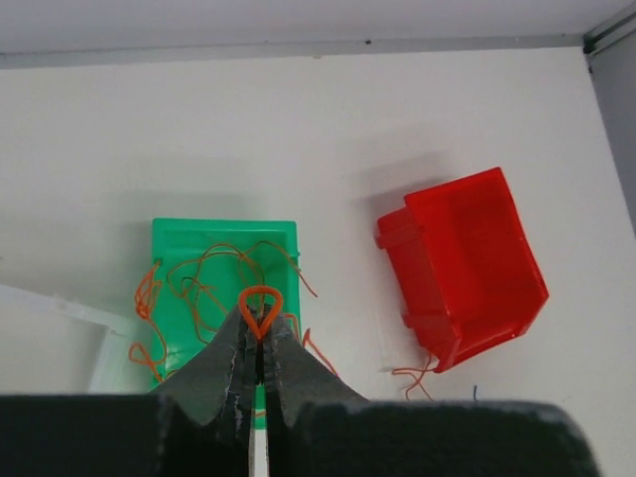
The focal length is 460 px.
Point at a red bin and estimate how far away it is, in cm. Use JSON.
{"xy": [452, 239], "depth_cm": 52.0}
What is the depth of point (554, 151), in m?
0.586
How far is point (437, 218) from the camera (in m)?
0.517
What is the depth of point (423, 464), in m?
0.031
